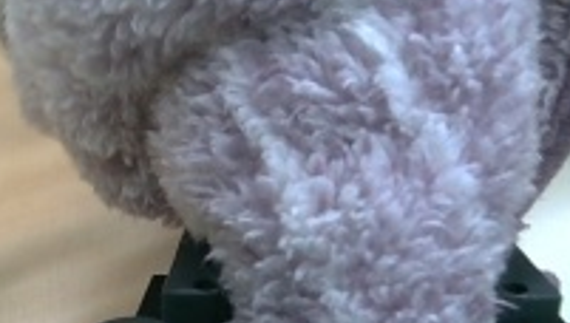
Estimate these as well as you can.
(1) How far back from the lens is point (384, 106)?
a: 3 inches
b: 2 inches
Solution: a
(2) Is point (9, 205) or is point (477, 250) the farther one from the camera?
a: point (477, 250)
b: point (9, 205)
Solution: b
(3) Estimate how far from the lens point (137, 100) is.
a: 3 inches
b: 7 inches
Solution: a
